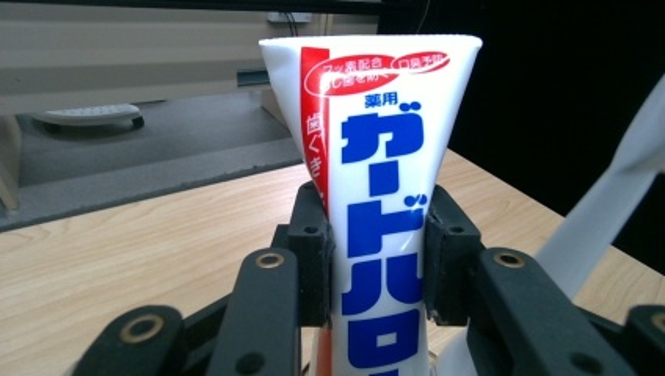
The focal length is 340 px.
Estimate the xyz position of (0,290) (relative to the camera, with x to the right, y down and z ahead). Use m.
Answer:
(-0.242, 0.075, 0.247)

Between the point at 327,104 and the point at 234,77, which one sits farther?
the point at 234,77

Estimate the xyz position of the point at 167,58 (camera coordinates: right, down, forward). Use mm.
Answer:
(-544, -426, 1110)

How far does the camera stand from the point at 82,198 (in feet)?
3.796

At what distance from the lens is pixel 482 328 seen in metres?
0.071

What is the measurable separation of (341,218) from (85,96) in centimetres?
127.1

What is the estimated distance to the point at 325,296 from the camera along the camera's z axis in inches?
3.15

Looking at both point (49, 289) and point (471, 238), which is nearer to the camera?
point (471, 238)

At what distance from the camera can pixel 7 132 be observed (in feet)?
4.045

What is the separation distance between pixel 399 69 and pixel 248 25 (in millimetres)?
1276

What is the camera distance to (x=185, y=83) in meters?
1.188

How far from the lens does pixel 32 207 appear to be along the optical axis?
1096 millimetres

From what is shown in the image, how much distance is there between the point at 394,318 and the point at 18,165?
1.627 m

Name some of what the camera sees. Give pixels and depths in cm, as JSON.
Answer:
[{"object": "upright toothpaste tube", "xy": [385, 227], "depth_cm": 8.4}, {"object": "table", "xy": [141, 251], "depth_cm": 29.2}]

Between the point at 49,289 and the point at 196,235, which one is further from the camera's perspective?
the point at 196,235

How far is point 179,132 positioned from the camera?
1595 millimetres

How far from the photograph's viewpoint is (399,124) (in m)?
0.077
